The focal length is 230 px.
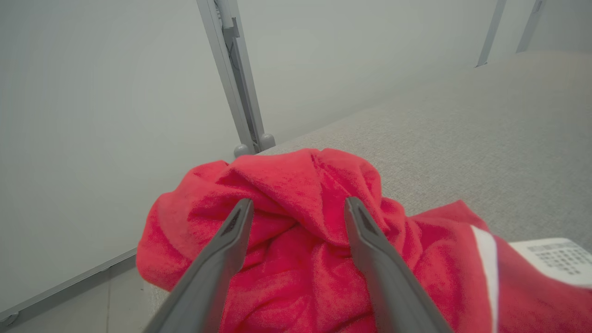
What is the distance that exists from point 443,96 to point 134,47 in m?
0.514

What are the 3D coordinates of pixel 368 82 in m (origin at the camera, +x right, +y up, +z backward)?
(0.197, 0.282, -0.613)

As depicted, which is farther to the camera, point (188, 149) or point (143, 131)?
point (188, 149)

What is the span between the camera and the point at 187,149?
529mm

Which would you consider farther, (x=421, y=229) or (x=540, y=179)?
(x=540, y=179)

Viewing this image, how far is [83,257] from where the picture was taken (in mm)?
541

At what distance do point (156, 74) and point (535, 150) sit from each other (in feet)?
1.868

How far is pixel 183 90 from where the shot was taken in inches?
18.09

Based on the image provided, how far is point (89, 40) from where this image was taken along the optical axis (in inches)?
13.74

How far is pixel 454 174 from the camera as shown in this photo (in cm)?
20.2

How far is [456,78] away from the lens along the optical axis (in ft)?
1.233

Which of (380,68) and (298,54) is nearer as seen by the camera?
(298,54)

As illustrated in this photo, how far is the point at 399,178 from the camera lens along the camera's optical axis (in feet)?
0.690

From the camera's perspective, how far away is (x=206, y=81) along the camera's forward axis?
46.9 cm

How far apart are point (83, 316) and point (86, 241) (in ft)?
0.618

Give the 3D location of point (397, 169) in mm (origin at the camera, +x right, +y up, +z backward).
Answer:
(99, 16, -220)

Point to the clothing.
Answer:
(300, 259)

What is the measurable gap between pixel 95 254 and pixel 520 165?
2.672 feet
